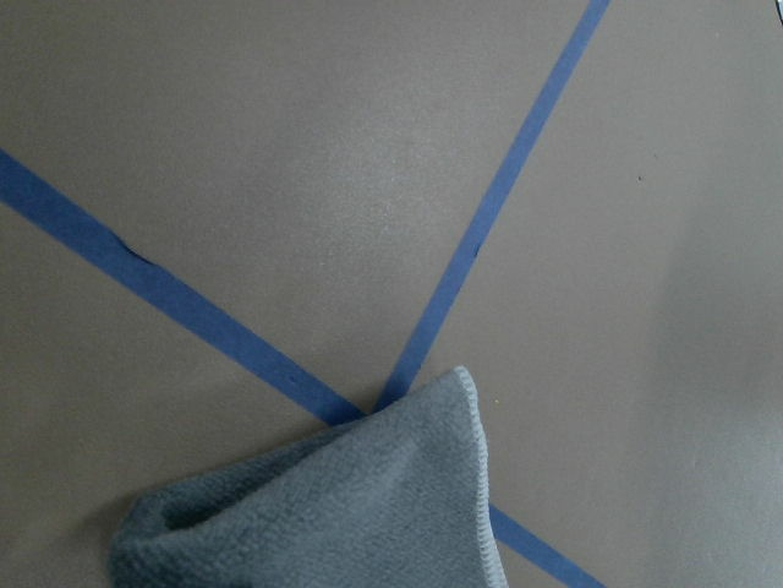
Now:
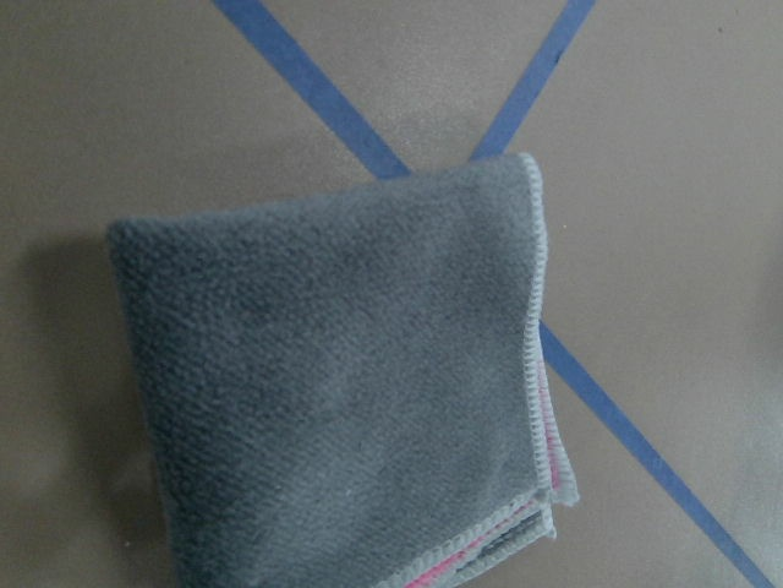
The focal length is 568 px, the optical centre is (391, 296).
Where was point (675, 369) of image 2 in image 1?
[623, 505]
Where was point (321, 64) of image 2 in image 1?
[244, 320]
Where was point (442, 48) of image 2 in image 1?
[361, 273]
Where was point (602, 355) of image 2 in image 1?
[545, 512]
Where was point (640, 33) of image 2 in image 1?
[558, 206]
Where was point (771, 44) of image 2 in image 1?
[693, 178]
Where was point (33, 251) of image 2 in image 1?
out of view
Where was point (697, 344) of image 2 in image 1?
[644, 476]
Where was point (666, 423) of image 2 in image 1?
[617, 559]
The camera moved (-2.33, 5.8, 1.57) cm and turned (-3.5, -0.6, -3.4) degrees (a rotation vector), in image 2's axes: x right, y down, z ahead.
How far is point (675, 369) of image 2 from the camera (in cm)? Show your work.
In image 1: (623, 505)
Lens distortion: small
Without the rotation = (623, 505) rotated by (3.5, 0.6, 3.4) degrees = (613, 480)
Disparity in y = 480 - 369 = 111 px
Pixels from centre = 480 - 296 = 184 px
Depth = (focal length * move down - pixels from centre * move ahead) / disparity = (568 * 5.8 - 184 * 1.57) / 111 = (3294.4 - 288.88) / 111 = 3005.52 / 111 = 27.1 cm
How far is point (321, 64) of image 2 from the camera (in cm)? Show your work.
In image 1: (244, 320)
Lens distortion: small
Without the rotation = (244, 320) rotated by (3.5, 0.6, 3.4) degrees = (250, 277)
Disparity in y = 277 - 64 = 213 px
Pixels from centre = 277 - 296 = -19 px
Depth = (focal length * move down - pixels from centre * move ahead) / disparity = (568 * 5.8 - (-19) * 1.57) / 213 = (3294.4 - (-29.83)) / 213 = 3324.23 / 213 = 15.6 cm
